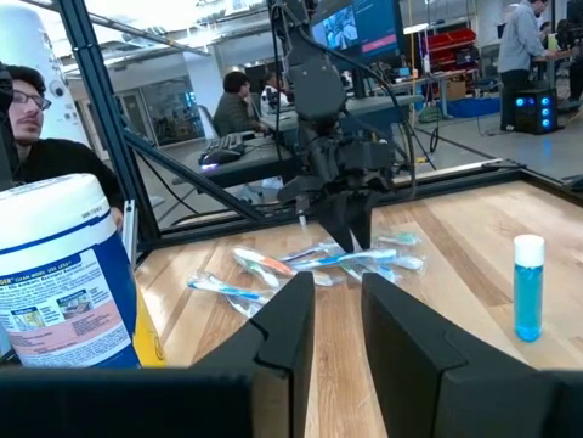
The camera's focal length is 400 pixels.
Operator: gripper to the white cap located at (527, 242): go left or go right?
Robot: Right.
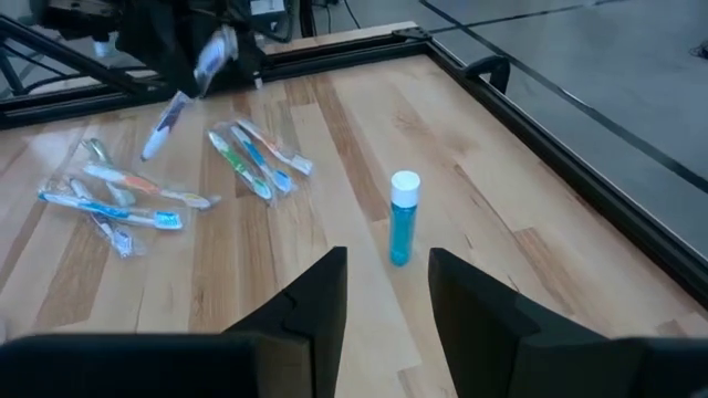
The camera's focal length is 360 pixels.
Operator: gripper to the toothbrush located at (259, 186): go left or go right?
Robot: Left.
